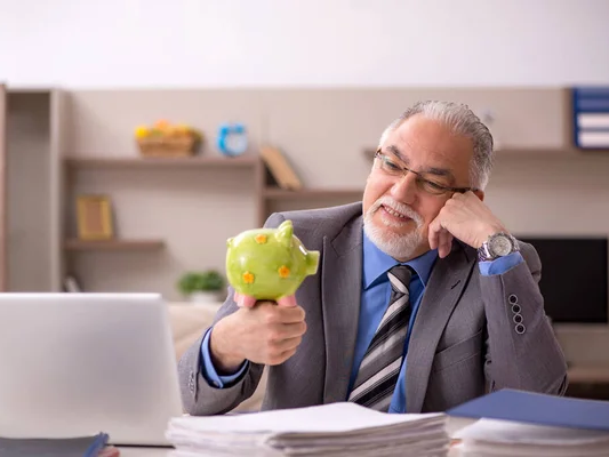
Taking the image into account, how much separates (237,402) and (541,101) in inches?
163

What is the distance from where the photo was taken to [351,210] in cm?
184

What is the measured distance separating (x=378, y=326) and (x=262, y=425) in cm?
67

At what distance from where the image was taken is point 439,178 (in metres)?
1.70

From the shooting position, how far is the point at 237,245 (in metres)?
1.15

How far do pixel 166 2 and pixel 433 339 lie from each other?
166 inches

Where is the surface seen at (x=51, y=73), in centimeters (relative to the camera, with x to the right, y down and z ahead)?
(-157, -96, 534)

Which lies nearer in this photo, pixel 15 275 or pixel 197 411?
pixel 197 411

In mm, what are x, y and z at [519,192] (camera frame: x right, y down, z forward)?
(1292, -217, 5214)

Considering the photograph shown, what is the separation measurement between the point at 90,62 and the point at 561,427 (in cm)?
476

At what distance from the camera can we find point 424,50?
5.26 metres

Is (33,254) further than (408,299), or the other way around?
(33,254)

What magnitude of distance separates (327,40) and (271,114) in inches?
23.1

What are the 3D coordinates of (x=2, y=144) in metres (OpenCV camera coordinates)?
(-1.69, -0.47, 4.83)

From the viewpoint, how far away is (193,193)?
17.2ft

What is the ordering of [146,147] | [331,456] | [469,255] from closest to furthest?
[331,456] < [469,255] < [146,147]

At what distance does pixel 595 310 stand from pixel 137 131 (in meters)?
2.89

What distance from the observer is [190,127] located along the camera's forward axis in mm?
5149

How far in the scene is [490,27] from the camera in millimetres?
5275

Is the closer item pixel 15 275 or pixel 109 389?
pixel 109 389

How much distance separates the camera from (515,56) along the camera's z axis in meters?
5.27

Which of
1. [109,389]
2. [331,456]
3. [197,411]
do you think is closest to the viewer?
[331,456]

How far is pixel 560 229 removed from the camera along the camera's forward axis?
17.2ft
